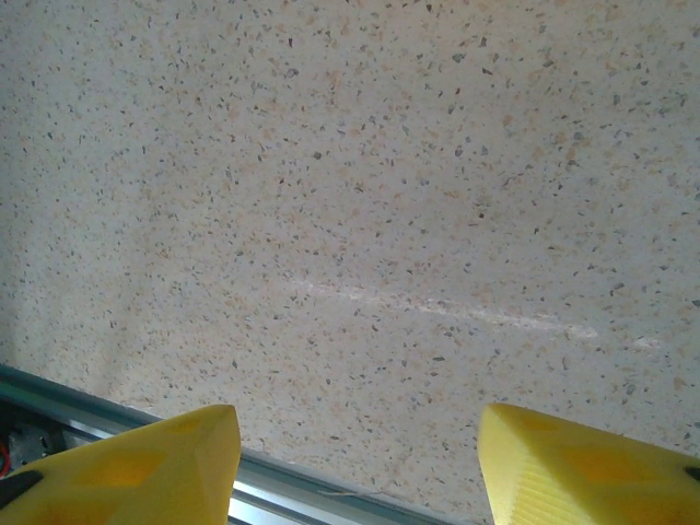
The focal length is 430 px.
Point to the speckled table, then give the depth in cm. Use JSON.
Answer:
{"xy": [383, 197], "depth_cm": 19.0}

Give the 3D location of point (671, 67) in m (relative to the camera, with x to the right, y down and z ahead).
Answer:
(0.104, -0.065, 0.138)

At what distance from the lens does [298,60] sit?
0.602 feet

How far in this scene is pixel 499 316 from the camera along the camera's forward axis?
0.187m

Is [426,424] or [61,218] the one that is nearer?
[426,424]

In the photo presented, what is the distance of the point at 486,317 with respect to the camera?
190 mm

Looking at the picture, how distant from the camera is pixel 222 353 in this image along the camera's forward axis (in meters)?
0.259

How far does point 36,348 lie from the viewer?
0.335m

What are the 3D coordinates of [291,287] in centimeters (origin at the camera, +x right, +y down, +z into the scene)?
(-3.1, 1.1, 22.4)

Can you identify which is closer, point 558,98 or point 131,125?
point 558,98

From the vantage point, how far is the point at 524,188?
167mm

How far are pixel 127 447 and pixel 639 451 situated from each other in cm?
8.3

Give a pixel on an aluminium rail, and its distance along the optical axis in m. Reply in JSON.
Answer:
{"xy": [109, 421], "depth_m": 0.333}

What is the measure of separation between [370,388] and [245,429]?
99 mm

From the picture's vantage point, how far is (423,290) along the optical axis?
0.197 meters

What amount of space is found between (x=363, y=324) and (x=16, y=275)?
0.272 m

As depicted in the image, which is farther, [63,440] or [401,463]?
[63,440]

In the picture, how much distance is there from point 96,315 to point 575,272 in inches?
11.57

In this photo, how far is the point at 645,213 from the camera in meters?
0.154
